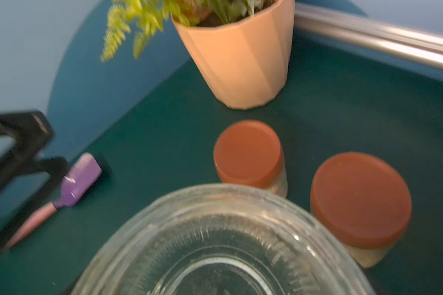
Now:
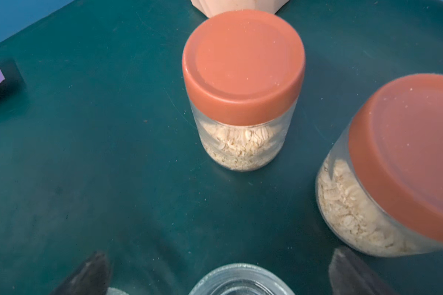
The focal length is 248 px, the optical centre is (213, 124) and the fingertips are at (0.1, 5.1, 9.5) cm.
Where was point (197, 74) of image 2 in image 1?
[221, 166]
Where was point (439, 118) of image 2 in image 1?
[352, 180]
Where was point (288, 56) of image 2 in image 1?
[270, 149]
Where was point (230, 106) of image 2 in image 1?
[242, 182]
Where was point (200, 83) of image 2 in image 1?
[223, 171]
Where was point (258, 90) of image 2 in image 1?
[256, 172]
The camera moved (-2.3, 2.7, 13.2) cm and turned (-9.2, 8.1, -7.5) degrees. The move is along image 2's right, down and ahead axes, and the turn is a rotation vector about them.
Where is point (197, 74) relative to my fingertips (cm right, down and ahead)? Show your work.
Same point in image 1: (221, 166)
Lens distortion: small, but non-square pixels can throw off triangulation
Depth ≈ 15.6 cm
Right of the camera ≈ -1.0 cm
Down from the camera ≈ -2.9 cm
Offset = (right, down, depth) - fingertips = (-1.0, -2.9, 15.6) - (0.1, 5.1, 9.5) = (-1.1, -8.0, 6.1) cm
Between the fingers? no
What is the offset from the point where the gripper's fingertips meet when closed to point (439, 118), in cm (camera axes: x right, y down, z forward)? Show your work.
Same point in image 1: (352, 180)
Lens distortion: small
Corrected for the turn = (352, 180) rotated by (9.2, -8.1, 7.5) degrees = (301, 151)
Shift in x = 301 - 439 = -138 px
Pixels from centre = 301 - 213 = 88 px
Depth = (focal length × move right - pixels from centre × move ahead) / shift = (248 × (-2.3) - 88 × 13.2) / (-138) = (-570.4 - 1161.6) / (-138) = -1732 / (-138) = 12.6 cm
Right of the camera = (x - centre x) × depth / focal length = (439 - 213) × 12.6 / 248 = 11.5 cm
Down from the camera = (y - centre y) × depth / focal length = (118 - 124) × 12.6 / 248 = -0.3 cm
Offset = (right, down, depth) - fingertips = (11.5, -0.3, 12.6) - (0.1, 5.1, 9.5) = (11.4, -5.4, 3.1) cm
Between the fingers? no
